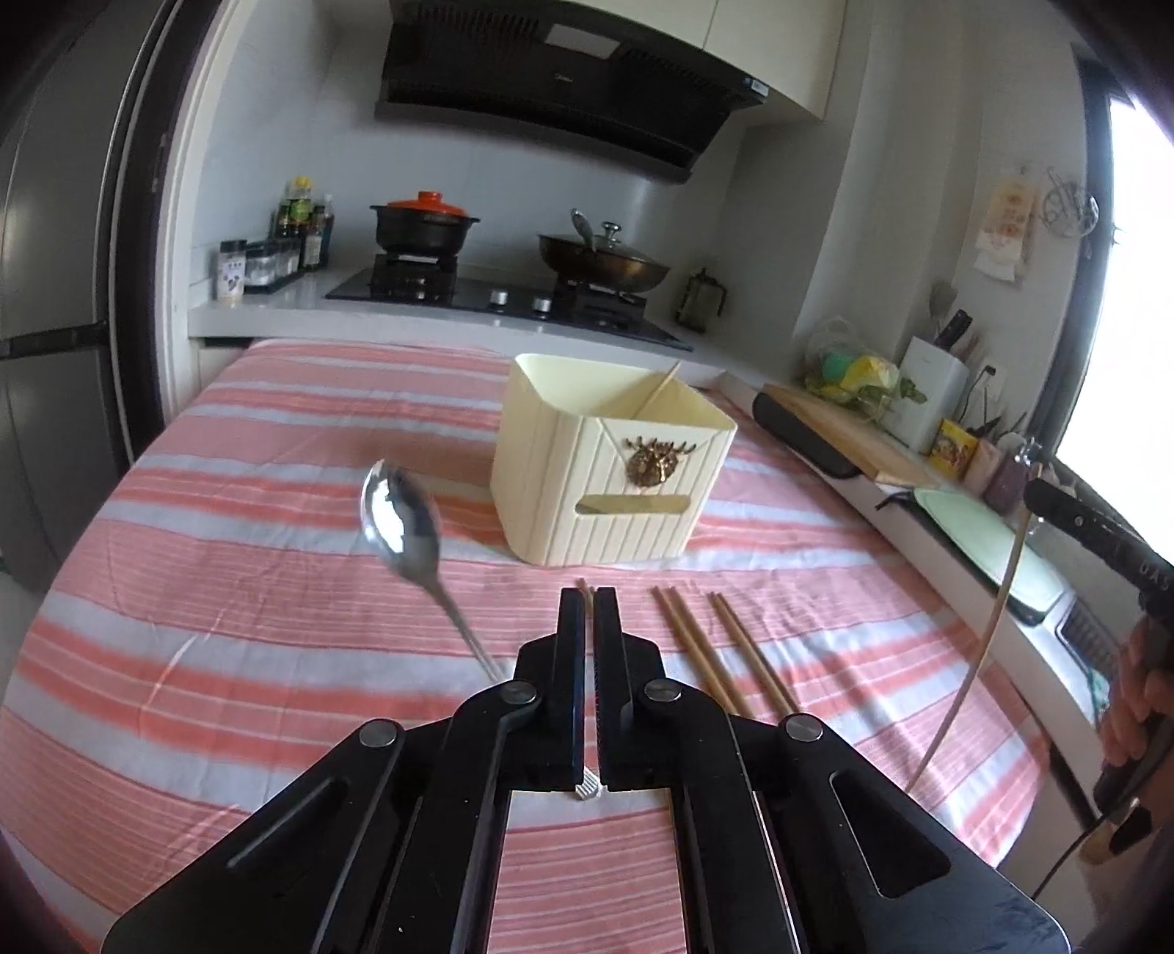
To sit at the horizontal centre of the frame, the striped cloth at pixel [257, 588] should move right.
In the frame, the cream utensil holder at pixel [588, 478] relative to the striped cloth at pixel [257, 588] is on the right.
